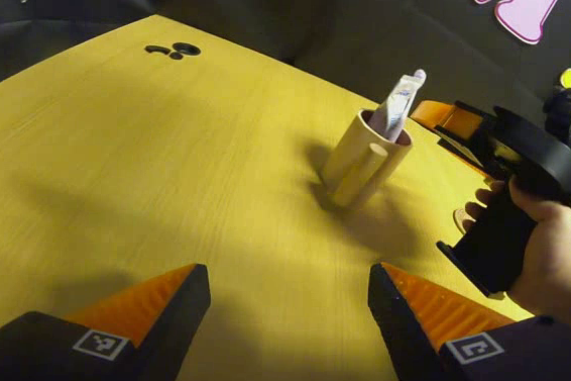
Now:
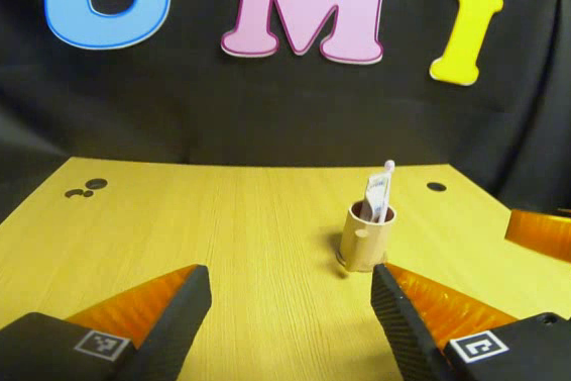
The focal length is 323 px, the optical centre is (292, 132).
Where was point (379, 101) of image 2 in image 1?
[511, 82]
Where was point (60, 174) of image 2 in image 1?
[135, 28]
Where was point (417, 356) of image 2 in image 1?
on the gripper
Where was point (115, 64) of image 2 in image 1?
out of view
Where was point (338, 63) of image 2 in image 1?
[503, 28]
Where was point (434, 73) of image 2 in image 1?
[564, 79]
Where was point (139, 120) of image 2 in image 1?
[274, 0]
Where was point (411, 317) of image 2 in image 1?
on the gripper
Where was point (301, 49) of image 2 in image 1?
out of view
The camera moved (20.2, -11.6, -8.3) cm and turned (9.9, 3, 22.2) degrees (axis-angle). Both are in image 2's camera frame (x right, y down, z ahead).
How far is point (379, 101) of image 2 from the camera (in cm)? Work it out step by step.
Match in image 1: (511, 82)
Lens distortion: too large to triangulate
Depth ≈ 75.8 cm
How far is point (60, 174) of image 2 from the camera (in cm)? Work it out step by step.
Match in image 1: (135, 28)
Lens distortion: too large to triangulate
Depth ≈ 63.2 cm
